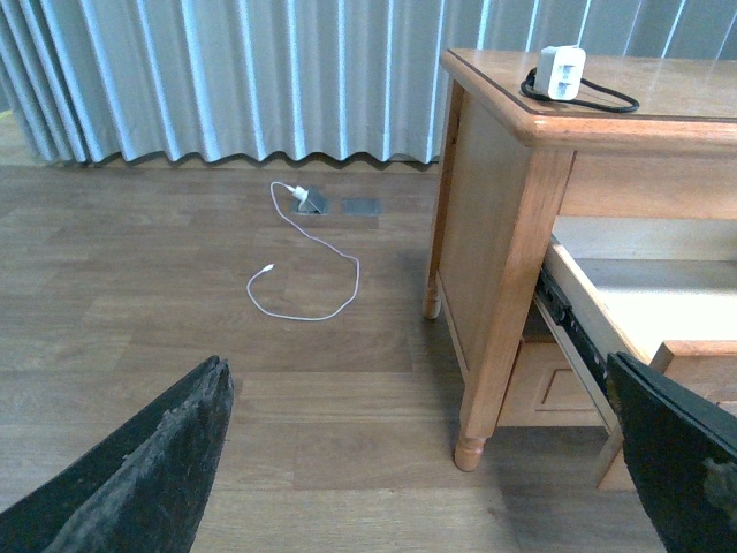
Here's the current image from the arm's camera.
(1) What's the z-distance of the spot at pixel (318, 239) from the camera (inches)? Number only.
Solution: 50.5
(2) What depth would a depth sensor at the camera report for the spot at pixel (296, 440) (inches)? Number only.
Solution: 28.1
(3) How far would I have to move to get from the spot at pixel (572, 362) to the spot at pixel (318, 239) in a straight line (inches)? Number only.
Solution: 37.4
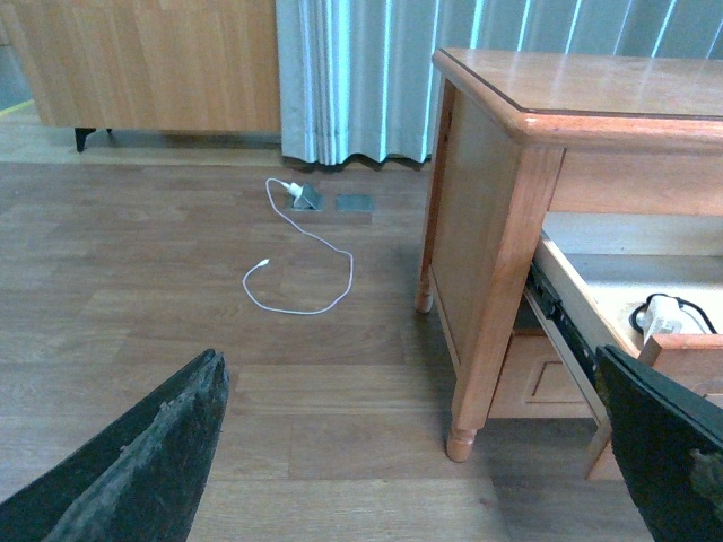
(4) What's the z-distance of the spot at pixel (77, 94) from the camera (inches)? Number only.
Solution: 61.3
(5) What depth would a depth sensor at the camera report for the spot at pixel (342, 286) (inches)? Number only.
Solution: 41.8
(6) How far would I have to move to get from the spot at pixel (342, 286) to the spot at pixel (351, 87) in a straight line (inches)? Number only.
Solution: 36.4
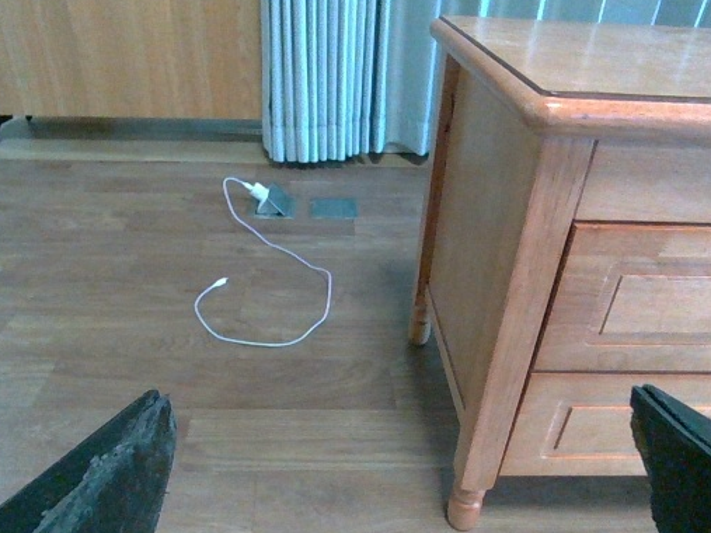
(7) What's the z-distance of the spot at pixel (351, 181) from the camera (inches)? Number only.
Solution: 65.0
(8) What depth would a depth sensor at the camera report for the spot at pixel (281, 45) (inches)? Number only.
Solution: 63.7
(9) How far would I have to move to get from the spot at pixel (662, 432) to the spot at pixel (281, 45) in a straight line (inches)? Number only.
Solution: 66.2
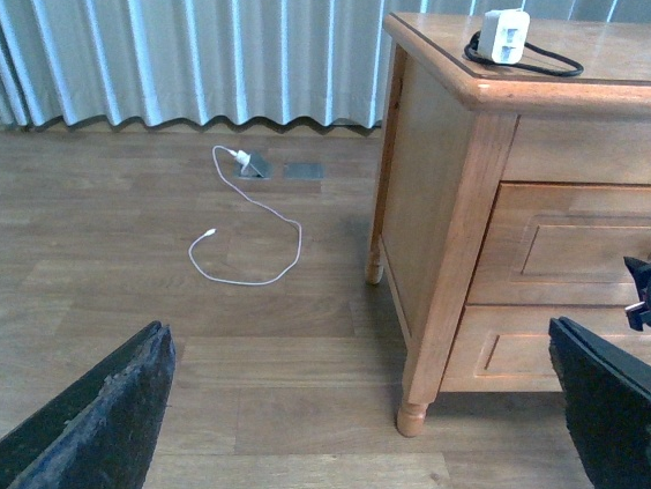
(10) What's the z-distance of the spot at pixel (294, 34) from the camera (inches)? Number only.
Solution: 63.3
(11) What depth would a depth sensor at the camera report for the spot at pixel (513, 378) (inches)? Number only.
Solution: 23.4
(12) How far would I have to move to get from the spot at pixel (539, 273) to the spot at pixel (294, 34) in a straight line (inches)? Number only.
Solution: 54.8
